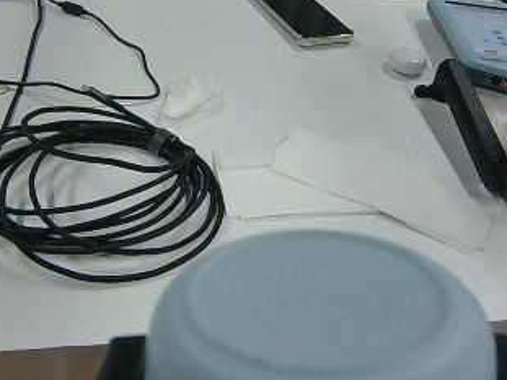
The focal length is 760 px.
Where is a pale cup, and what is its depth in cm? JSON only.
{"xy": [323, 344], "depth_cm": 11.4}
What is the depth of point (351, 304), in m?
0.12
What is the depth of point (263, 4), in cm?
103.8
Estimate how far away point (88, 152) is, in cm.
71.8
